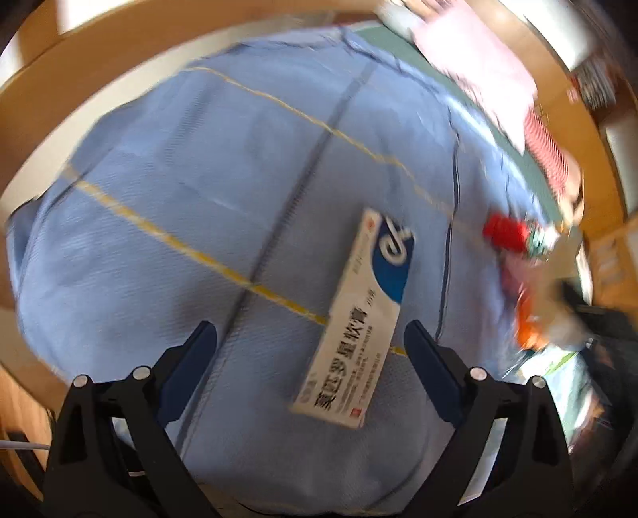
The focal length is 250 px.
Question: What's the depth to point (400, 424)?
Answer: 14.5 cm

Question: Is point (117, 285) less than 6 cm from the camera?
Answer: No

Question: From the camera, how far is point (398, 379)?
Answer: 15.6 cm

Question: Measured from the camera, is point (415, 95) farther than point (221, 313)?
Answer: Yes

